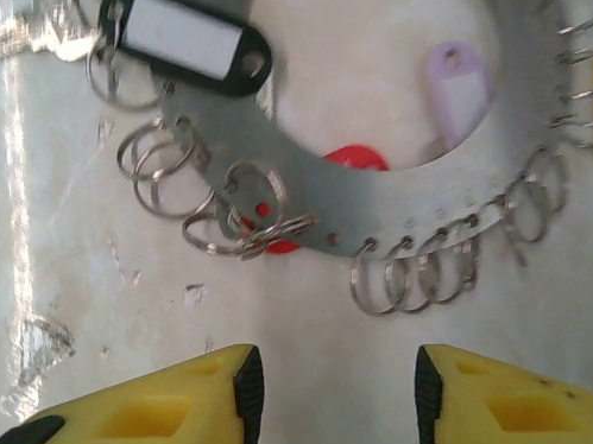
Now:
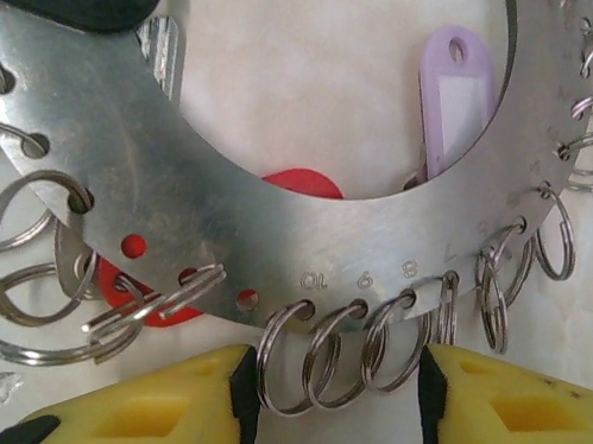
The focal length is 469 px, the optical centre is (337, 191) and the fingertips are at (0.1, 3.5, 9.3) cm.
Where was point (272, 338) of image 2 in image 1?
[355, 263]
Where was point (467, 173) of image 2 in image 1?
[476, 145]
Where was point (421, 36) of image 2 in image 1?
[427, 51]
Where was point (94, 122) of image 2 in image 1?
[233, 141]
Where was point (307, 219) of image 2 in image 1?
[365, 186]
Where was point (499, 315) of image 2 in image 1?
[524, 242]
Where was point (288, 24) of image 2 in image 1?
[337, 57]
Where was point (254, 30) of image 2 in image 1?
[316, 65]
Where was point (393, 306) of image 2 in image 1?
[433, 240]
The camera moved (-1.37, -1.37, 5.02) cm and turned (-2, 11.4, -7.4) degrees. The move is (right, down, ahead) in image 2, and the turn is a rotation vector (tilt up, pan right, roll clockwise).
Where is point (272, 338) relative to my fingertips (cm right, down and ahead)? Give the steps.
Same point in image 1: (355, 263)
Lens distortion: small
Without the rotation = (355, 263) rotated by (2, -11.4, 7.4) degrees = (253, 243)
Shift in y = 243 - 338 = -95 px
Pixels from centre = 243 - 191 = 52 px
Depth = (focal length · move down - pixels from centre · move ahead) / shift = (469 · (-1.37) - 52 · 5.02) / (-95) = (-642.53 - 261.04) / (-95) = -903.57 / (-95) = 9.5 cm
Right of the camera = (x - centre x) · depth / focal length = (272 - 337) · 9.5 / 469 = -1.3 cm
Down from the camera = (y - centre y) · depth / focal length = (338 - 191) · 9.5 / 469 = 3.0 cm
Offset = (right, down, depth) - fingertips = (-1.3, 3.0, 9.5) - (0.1, 3.5, 9.3) = (-1.4, -0.5, 0.2) cm
Is that point where the fingertips would close? yes
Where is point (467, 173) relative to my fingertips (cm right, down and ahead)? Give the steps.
Same point in image 1: (476, 145)
Lens distortion: small
Without the rotation = (476, 145) rotated by (2, -11.4, 7.4) degrees = (385, 142)
Shift in x = 385 - 467 = -82 px
Pixels from centre = 385 - 337 = 48 px
Depth = (focal length · move right - pixels from centre · move ahead) / shift = (469 · (-1.37) - 48 · 5.02) / (-82) = (-642.53 - 240.96) / (-82) = -883.49 / (-82) = 10.8 cm
Right of the camera = (x - centre x) · depth / focal length = (467 - 337) · 10.8 / 469 = 3.0 cm
Down from the camera = (y - centre y) · depth / focal length = (173 - 191) · 10.8 / 469 = -0.4 cm
Offset = (right, down, depth) - fingertips = (3.0, -0.4, 10.8) - (0.1, 3.5, 9.3) = (2.9, -3.9, 1.5) cm
Is that point where the fingertips would close? no
